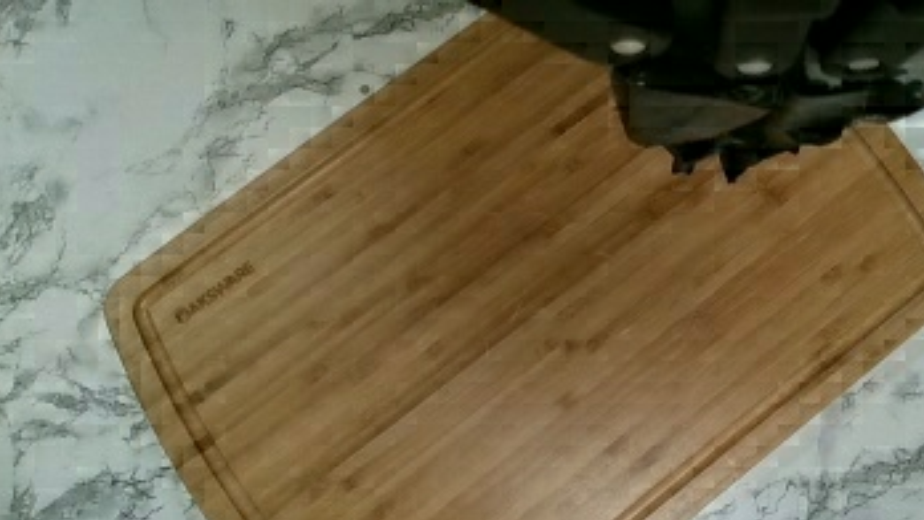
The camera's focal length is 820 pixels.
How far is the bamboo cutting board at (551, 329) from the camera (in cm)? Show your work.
True size ≈ 29.6 cm
Opposite edges: (375, 94), (692, 516)
Size in pixels = √((692 - 375)² + (516 - 94)²) = 528 px
Depth = focal length · true size / size in pixels = 820 · 29.6 / 528 = 46.0 cm
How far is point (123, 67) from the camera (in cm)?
50.0
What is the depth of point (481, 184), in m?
0.463
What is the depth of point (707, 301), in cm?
44.7
